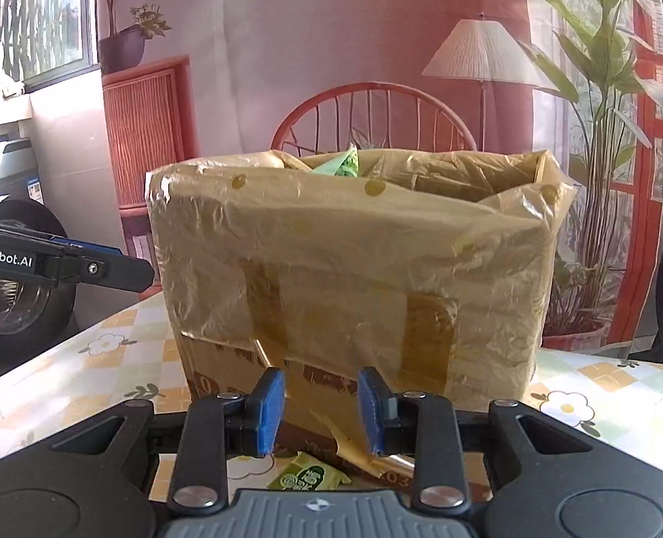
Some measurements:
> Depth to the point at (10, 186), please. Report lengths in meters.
0.941 m.
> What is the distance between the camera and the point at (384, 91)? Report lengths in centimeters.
69.8 cm.
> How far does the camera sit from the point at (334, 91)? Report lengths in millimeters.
701 mm.
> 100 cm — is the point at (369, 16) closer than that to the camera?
Yes.
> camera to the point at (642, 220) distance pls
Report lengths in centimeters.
76.3 cm.
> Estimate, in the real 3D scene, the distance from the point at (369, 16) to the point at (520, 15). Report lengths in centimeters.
29.1 cm.
